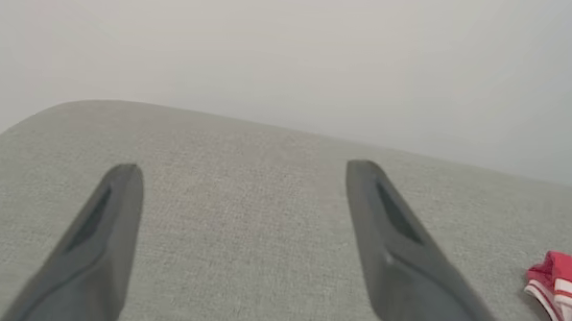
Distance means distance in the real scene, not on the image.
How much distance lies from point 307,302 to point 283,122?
49.0cm

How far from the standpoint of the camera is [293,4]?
702mm

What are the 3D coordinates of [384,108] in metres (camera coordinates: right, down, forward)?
(0.145, -0.077, 0.754)

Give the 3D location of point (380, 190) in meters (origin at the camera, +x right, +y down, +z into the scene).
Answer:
(0.018, 0.005, 0.096)

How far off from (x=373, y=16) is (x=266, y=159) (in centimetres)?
32.9

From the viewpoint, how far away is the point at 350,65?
0.731m

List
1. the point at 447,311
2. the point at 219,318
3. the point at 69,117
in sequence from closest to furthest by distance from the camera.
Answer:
1. the point at 447,311
2. the point at 219,318
3. the point at 69,117

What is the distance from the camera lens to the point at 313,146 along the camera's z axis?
0.519 m

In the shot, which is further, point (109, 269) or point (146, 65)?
point (146, 65)

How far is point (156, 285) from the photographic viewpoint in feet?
1.019

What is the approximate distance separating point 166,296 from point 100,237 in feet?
0.762

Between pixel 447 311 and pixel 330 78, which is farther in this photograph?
pixel 330 78

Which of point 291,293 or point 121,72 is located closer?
point 291,293

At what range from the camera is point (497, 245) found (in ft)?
1.293

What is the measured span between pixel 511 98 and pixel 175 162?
19.87 inches

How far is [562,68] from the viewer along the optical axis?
69.6 centimetres

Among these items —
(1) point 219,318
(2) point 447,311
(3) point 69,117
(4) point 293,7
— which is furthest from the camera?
(4) point 293,7

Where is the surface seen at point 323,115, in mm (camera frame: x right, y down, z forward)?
(57, -70, 772)

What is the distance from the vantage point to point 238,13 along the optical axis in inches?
28.23

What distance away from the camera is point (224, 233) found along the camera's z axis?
1.185ft

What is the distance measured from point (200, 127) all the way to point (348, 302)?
0.270 metres

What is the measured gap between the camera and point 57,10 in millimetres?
751

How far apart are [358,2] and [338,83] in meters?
0.119
